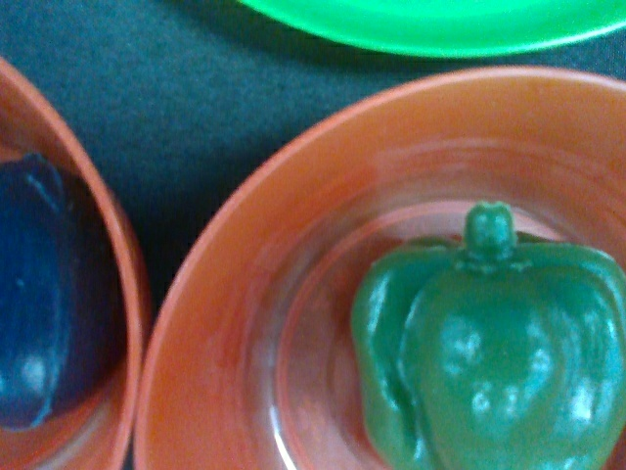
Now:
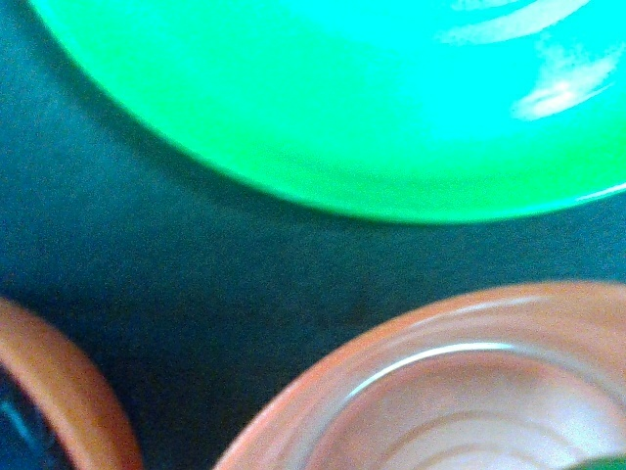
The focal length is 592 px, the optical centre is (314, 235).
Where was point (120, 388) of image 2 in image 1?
[128, 218]
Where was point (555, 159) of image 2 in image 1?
[540, 19]
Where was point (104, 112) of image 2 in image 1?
out of view
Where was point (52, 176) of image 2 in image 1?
[76, 17]
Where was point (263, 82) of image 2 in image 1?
out of view
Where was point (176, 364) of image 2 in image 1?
[180, 200]
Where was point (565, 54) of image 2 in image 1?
out of view
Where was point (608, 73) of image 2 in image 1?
out of view
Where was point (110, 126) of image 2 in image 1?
out of view
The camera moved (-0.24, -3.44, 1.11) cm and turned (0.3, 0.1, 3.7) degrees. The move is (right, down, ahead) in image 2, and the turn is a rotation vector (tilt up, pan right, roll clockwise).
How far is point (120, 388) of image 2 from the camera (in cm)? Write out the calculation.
In image 1: (128, 218)
Lens distortion: small
Without the rotation = (128, 218) rotated by (-0.3, -0.1, -3.7) degrees = (126, 233)
Disparity in y = 233 − 388 = -155 px
Pixels from centre = 233 − 235 = -2 px
Depth = (focal length × move down − pixels from centre × move ahead) / disparity = (592 × (-3.44) − (-2) × 1.11) / (-155) = (-2036.48 − (-2.22)) / (-155) = -2034.26 / (-155) = 13.1 cm
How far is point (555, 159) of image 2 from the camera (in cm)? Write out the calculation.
In image 1: (540, 19)
Lens distortion: small
Without the rotation = (540, 19) rotated by (-0.3, -0.1, -3.7) degrees = (524, 9)
Disparity in y = 9 − 159 = -150 px
Pixels from centre = 9 − 235 = -226 px
Depth = (focal length × move down − pixels from centre × move ahead) / disparity = (592 × (-3.44) − (-226) × 1.11) / (-150) = (-2036.48 − (-250.86)) / (-150) = -1785.62 / (-150) = 11.9 cm
